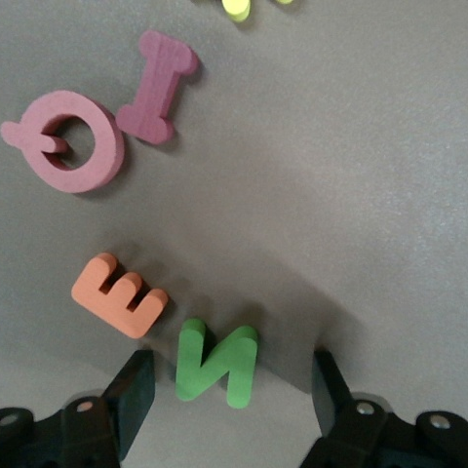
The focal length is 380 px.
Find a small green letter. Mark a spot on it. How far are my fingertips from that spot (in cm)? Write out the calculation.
Where the fingertips would meet: pixel (231, 381), depth ~ 16.4 cm
Small green letter: pixel (234, 355), depth ~ 14.0 cm
Ahead = object depth - fingertip depth = 14.0 - 16.4 = -2.4 cm
Right of the fingertips ~ 0.3 cm
Down from the fingertips ~ -1.9 cm
Straight-line distance = sqrt(ahead**2 + right**2 + down**2) = sqrt((-2.4)**2 + 0.3**2 + (-1.9)**2) = 3.1 cm
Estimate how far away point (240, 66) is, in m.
0.122
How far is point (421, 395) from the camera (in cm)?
15.1
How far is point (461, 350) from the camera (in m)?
0.145
